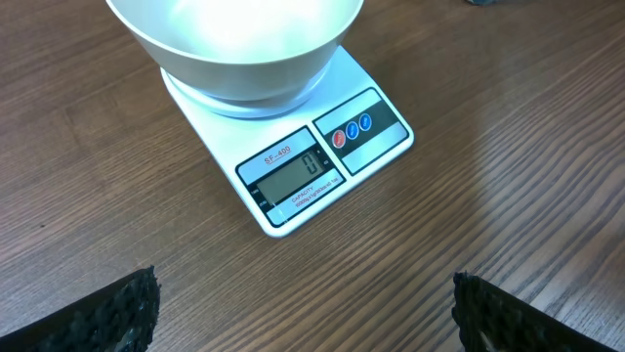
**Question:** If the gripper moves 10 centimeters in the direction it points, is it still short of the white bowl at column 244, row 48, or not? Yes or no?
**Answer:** yes

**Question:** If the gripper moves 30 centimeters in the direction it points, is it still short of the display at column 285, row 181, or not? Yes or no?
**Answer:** no

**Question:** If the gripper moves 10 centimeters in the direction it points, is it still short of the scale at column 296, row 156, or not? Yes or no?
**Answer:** yes

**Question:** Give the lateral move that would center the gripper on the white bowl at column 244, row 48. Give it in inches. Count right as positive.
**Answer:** -2.2

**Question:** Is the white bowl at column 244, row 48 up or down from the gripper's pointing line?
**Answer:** up

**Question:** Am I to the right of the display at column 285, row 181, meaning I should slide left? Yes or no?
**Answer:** yes

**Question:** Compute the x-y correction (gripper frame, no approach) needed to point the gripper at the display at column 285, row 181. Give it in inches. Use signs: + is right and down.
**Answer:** -0.8, 1.4

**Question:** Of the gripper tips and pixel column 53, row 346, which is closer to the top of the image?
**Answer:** the gripper tips

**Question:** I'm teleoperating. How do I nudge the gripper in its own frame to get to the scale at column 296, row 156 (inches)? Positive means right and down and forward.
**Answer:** -0.5, 0.9, 6.2

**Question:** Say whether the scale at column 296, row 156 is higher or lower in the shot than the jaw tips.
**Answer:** higher

